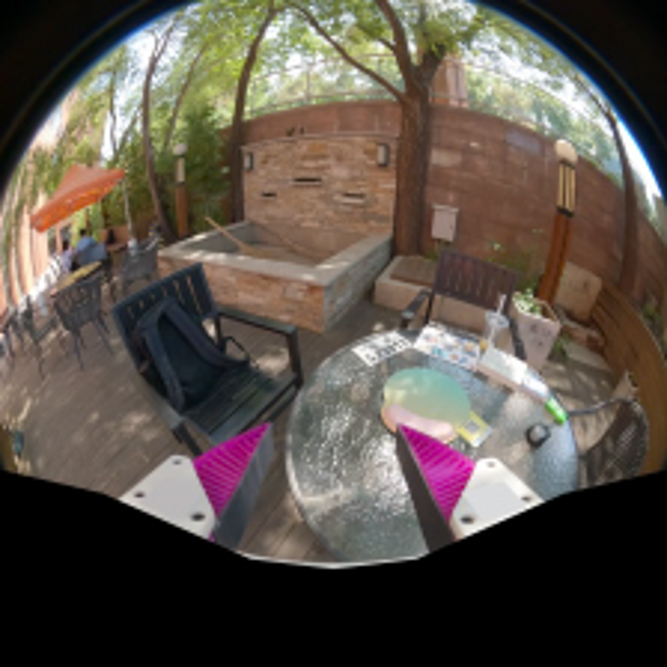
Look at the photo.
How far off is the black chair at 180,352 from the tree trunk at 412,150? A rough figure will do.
3.1 m
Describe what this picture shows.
A gripper with magenta-lined fingers is held near a glass table on an outdoor patio with chairs, trees, a stone-faced basin and a tall wall.
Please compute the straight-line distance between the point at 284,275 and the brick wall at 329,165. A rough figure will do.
2.1 m
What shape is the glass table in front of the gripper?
Round
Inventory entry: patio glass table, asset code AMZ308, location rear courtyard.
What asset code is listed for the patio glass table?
The asset code listed is AMZ308.
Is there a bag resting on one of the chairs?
Yes, a dark backpack is resting on a chair.
